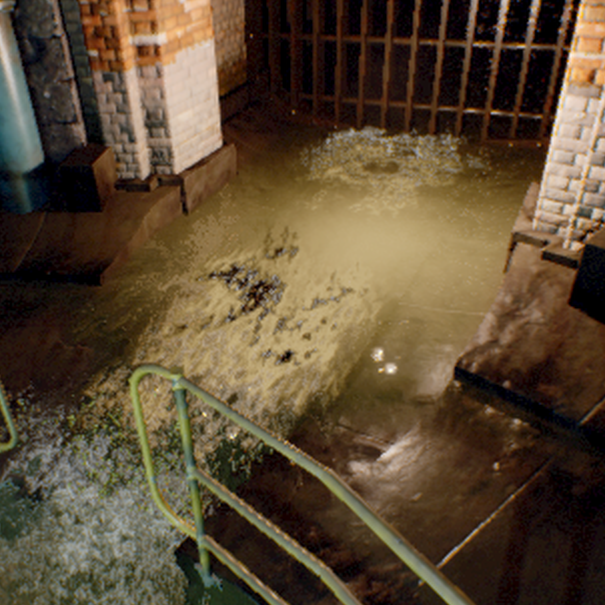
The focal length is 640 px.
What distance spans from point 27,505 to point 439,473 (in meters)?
2.41

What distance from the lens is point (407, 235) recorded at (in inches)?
250

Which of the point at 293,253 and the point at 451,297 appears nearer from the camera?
the point at 451,297

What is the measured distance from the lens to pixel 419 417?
395 centimetres

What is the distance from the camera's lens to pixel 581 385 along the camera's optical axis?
13.1 ft

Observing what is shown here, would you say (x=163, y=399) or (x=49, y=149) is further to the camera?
(x=49, y=149)

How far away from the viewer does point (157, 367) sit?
2422 mm

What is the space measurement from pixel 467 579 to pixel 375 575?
419 millimetres

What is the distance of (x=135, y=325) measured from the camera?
4.87 meters

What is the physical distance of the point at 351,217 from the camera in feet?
22.0

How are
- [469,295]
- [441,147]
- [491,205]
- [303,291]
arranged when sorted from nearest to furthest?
[469,295], [303,291], [491,205], [441,147]

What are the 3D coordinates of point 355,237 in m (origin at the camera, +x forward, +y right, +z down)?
(6.33, 0.49, -0.62)

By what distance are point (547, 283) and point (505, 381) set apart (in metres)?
0.97

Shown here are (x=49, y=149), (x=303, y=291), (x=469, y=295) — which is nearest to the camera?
(x=469, y=295)

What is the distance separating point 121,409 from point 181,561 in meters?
1.49

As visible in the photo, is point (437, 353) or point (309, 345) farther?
point (309, 345)

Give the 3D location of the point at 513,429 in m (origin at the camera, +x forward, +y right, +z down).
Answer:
(3.86, 1.21, 0.74)

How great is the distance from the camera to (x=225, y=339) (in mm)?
4937

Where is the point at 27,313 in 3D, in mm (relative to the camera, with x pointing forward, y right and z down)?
(4886, -2197, 91)

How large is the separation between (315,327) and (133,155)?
2.53 meters

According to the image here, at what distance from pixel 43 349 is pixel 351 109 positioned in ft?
20.4

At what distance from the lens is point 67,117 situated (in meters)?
5.78

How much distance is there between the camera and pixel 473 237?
599cm
